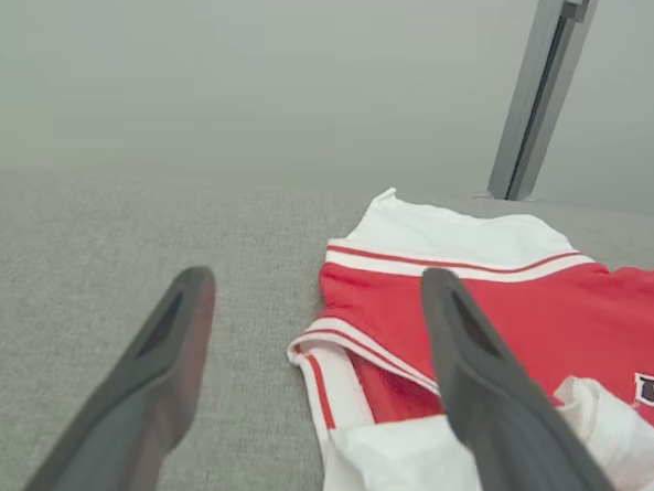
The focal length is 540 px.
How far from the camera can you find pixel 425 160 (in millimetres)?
721

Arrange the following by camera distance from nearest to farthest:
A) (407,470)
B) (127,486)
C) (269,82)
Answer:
(127,486) → (407,470) → (269,82)

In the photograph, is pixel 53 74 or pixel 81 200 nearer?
pixel 81 200

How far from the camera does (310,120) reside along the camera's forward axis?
27.39 inches

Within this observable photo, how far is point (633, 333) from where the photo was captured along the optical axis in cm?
27.7

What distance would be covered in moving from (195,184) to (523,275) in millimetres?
249

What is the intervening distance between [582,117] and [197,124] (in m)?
0.498

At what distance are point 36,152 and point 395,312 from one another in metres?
0.640

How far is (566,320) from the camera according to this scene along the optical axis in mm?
278

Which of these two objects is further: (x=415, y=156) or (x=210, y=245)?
(x=415, y=156)

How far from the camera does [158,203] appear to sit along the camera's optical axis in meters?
0.379

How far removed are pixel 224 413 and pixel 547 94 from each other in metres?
0.622

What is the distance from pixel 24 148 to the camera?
72.7 centimetres

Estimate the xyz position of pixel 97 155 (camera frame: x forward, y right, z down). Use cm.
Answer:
(73.0, -30.8, -12.2)

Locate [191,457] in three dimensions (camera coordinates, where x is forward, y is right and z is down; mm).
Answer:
(203, -51, 80)

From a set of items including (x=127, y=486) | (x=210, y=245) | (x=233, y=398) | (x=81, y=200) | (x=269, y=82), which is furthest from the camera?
(x=269, y=82)

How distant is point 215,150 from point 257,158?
5.6 cm

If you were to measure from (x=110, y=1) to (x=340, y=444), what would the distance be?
2.025ft

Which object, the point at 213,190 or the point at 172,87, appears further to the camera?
the point at 172,87

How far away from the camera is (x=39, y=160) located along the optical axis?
72.8cm

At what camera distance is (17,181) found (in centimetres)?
40.9

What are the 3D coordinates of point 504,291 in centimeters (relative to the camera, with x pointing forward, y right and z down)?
(29.4, 9.8, 2.6)

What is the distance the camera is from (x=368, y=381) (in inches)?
9.14
